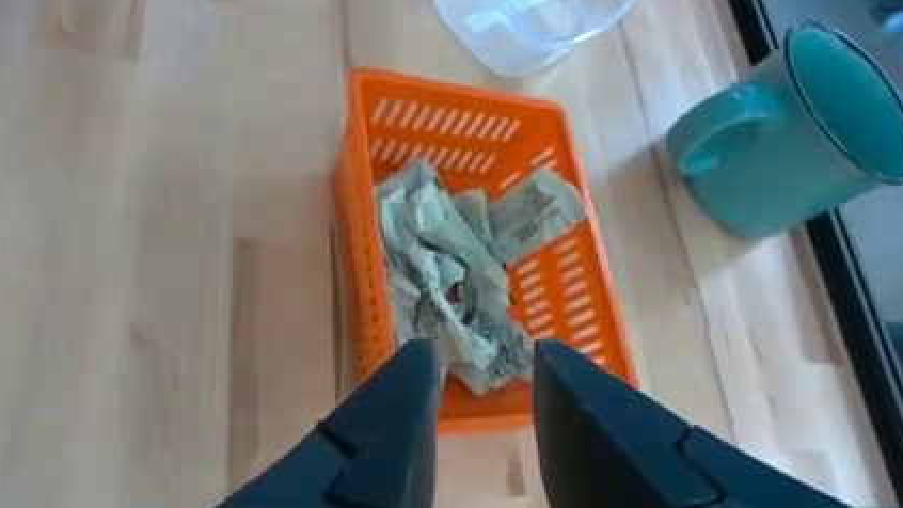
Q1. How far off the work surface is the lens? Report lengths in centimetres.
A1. About 26.8 cm

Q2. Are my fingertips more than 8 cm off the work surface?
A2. Yep

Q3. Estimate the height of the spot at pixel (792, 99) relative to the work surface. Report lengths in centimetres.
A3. About 8.9 cm

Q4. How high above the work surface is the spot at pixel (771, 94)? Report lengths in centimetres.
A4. About 8.1 cm

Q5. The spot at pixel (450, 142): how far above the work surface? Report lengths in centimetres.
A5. About 2.6 cm

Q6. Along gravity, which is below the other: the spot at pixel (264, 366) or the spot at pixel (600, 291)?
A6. The spot at pixel (264, 366)

